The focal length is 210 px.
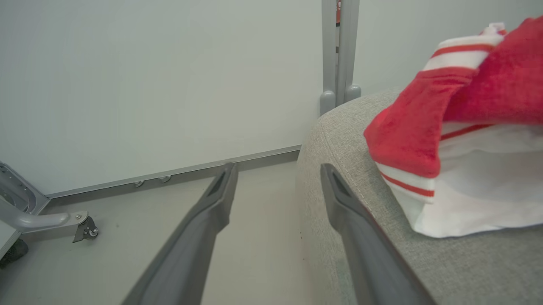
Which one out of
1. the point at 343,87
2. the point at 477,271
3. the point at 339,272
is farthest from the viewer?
the point at 343,87

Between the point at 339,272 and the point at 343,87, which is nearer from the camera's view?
the point at 339,272

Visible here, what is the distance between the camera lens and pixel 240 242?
0.499 meters

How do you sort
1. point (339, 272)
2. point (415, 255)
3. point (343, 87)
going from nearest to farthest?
point (415, 255) → point (339, 272) → point (343, 87)

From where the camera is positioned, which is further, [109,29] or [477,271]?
[109,29]

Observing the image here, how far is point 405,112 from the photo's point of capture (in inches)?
4.85

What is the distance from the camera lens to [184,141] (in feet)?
1.890

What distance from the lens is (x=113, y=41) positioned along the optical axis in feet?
1.348

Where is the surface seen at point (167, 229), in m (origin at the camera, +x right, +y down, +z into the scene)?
(-0.283, 0.213, 0.564)

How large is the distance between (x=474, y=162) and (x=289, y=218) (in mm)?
425

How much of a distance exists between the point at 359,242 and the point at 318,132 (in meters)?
0.213

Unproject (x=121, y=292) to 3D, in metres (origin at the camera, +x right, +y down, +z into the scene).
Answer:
(-0.340, 0.320, 0.453)

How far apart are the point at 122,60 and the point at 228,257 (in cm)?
49.3

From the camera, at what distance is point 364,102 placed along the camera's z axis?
0.863ft

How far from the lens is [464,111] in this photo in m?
0.103

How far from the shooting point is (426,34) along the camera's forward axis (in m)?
0.467

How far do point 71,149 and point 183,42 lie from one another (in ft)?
1.462

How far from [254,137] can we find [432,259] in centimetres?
50.5

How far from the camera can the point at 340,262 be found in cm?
17.0

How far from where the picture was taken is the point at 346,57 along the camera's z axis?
48.5 cm

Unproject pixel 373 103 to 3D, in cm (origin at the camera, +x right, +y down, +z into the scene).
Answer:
(12.3, -5.8, 25.0)

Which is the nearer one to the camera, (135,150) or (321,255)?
(321,255)

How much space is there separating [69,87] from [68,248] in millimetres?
457
